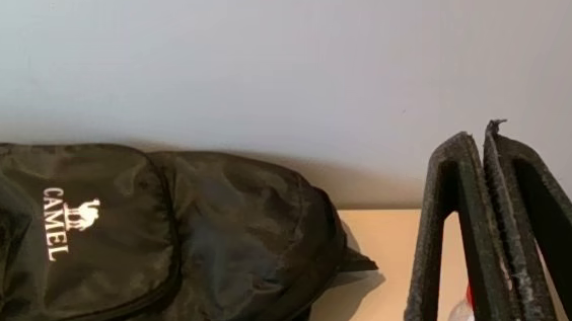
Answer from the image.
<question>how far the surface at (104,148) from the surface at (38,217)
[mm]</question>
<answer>Around 119 millimetres.</answer>
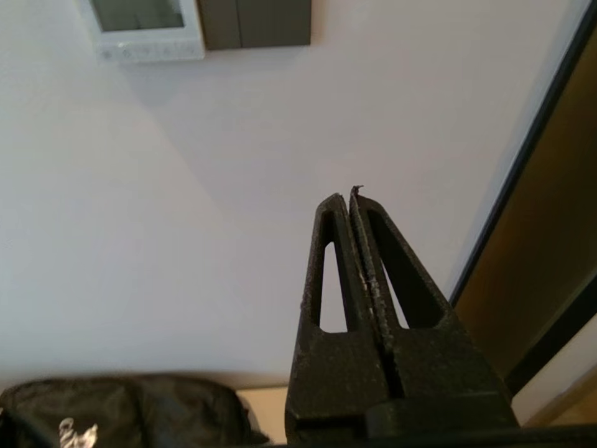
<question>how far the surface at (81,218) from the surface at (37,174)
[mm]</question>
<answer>Around 77 millimetres.</answer>
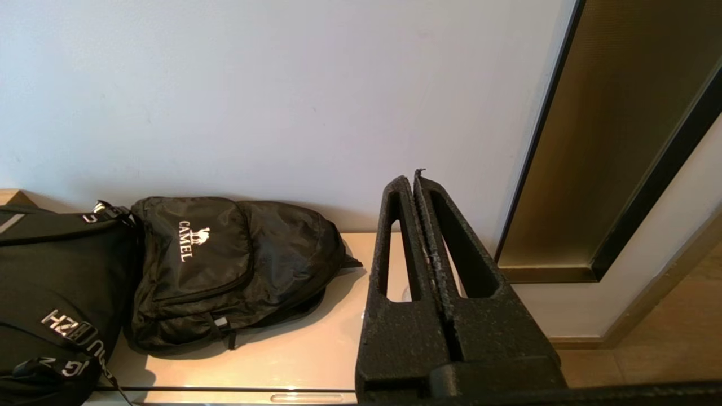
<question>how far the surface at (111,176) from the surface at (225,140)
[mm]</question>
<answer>Around 296 millimetres.</answer>
